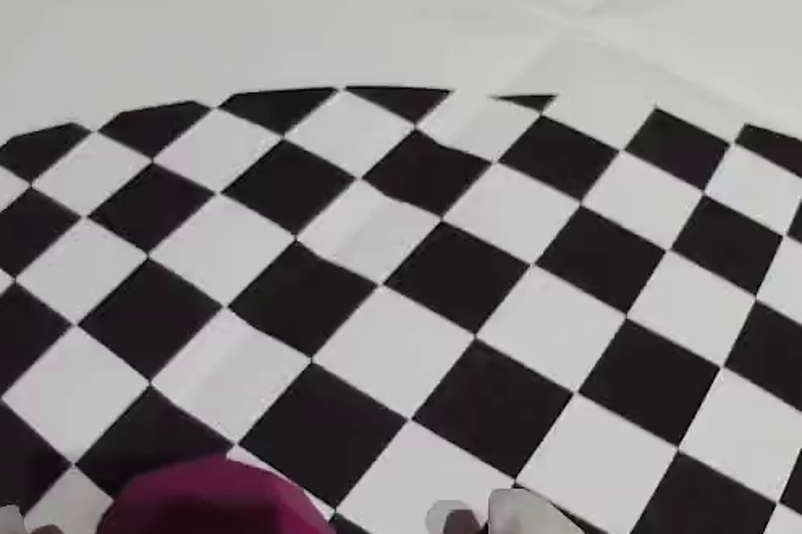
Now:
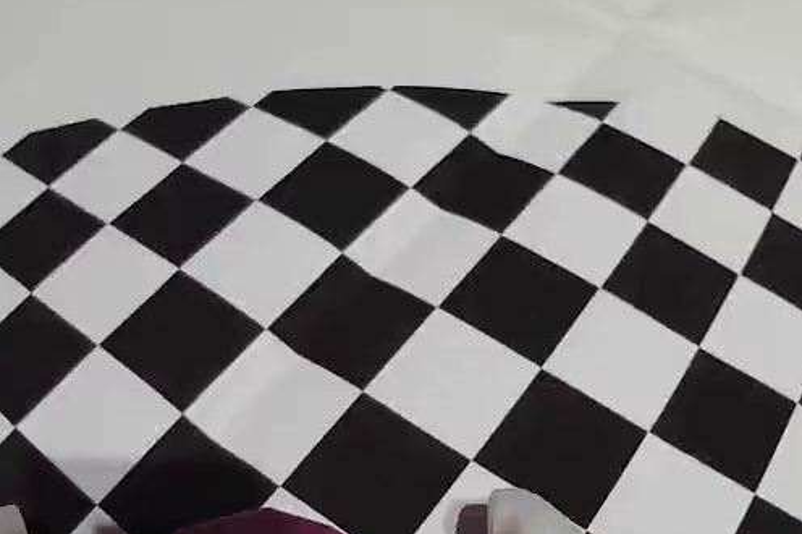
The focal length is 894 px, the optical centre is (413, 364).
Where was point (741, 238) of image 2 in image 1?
[671, 218]
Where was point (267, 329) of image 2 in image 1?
[226, 307]
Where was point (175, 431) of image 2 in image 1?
[144, 399]
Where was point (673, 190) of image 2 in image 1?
[606, 174]
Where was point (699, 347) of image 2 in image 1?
[626, 316]
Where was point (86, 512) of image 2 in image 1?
[63, 470]
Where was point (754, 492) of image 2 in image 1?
[677, 448]
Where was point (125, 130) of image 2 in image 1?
[100, 132]
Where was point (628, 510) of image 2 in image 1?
[555, 464]
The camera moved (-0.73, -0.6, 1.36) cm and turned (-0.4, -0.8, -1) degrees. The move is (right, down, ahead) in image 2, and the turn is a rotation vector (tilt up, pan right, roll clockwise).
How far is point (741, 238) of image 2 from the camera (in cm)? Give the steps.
Same point in image 1: (671, 218)
Lens distortion: too large to triangulate
Estimated depth ≈ 15.8 cm
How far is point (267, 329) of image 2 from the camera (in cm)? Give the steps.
Same point in image 1: (226, 307)
Lens distortion: small
With the camera's turn undone = (226, 307) rotated by (0.4, 0.8, 1) degrees = (240, 298)
Parallax in y = 298 - 329 = -31 px
Pixels from centre = 298 - 364 = -66 px
Depth = (focal length * move down - pixels from centre * move ahead) / parallax = (894 * (-0.6) - (-66) * 1.36) / (-31) = (-536.4 - (-89.76)) / (-31) = -446.64 / (-31) = 14.4 cm
